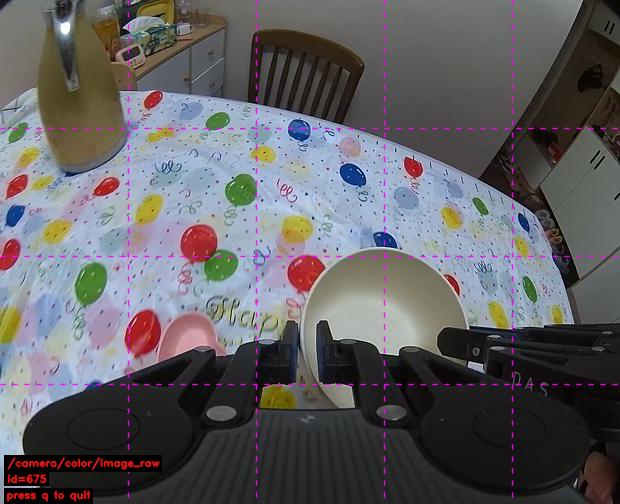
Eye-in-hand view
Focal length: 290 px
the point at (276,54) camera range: 0.893 m
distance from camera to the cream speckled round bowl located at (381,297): 0.197 m
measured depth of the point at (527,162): 2.058 m
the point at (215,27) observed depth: 0.751 m
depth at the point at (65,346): 0.212 m
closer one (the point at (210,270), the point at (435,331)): The point at (435,331)
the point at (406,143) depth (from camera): 1.134 m
